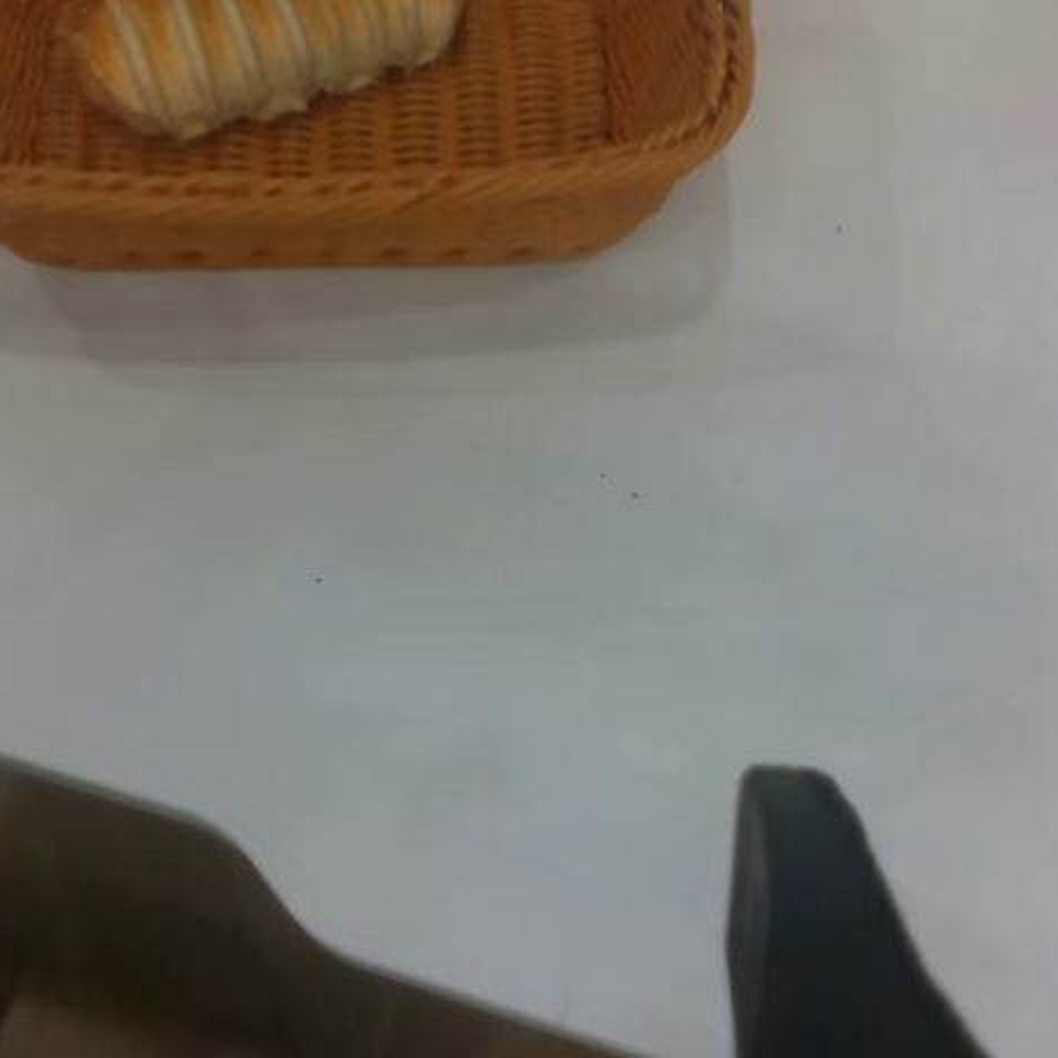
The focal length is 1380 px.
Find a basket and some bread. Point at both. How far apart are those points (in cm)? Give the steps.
Basket: pixel (591, 83), depth ≈ 52.5 cm
Bread: pixel (190, 53), depth ≈ 47.5 cm
Difference across the image ≈ 14.2 cm
Depth difference = 52.5 - 47.5 = 5.0 cm
Straight-line distance = sqrt(difference across the image^2 + depth difference^2) = sqrt(14.2^2 + 5.0^2) = 15.1 cm
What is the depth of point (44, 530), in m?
0.46
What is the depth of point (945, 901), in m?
0.40
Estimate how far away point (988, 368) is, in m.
0.48
